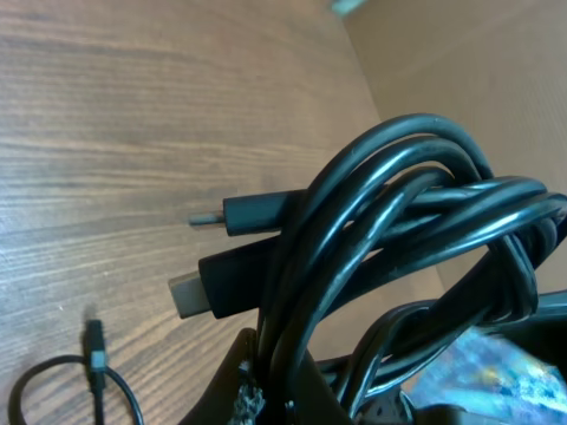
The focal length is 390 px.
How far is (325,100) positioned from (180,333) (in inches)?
20.97

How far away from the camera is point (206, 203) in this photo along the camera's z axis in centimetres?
41.2

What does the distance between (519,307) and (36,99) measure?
0.351 m

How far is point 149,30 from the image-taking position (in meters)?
0.429

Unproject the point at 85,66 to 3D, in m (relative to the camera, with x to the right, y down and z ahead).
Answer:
(-0.183, -0.135, 0.350)

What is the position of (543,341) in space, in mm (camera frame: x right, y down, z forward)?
(123, 61, 181)

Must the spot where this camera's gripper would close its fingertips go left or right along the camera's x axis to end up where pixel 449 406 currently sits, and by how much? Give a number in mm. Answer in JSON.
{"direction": "right", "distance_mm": 166}

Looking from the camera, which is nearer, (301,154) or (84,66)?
(84,66)

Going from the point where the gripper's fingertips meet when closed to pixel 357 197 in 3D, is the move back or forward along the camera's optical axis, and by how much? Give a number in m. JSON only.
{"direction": "back", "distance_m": 0.019}

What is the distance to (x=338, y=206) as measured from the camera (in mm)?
76

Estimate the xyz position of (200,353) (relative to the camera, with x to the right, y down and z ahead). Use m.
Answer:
(-0.076, 0.129, 0.348)

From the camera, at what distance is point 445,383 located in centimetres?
94.3

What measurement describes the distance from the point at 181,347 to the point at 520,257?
0.969 feet

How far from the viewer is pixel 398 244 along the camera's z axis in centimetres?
8.7

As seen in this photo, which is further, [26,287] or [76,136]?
[76,136]

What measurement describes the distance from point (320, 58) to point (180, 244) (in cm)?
56.5

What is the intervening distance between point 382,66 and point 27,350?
2.988ft

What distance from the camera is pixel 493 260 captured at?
0.114 meters

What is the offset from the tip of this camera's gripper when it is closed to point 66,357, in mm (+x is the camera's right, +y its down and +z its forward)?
(-149, 67, 169)

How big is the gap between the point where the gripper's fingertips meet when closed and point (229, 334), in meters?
0.303

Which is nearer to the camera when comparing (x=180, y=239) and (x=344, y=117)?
(x=180, y=239)

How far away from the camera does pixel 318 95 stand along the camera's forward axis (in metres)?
0.716

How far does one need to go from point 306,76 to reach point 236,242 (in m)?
0.404

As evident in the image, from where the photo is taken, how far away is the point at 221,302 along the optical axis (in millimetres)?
88

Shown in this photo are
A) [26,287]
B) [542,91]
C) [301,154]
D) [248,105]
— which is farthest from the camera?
[542,91]

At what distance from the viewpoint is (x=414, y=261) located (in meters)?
0.087

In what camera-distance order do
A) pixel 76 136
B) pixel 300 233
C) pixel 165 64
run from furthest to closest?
pixel 165 64, pixel 76 136, pixel 300 233
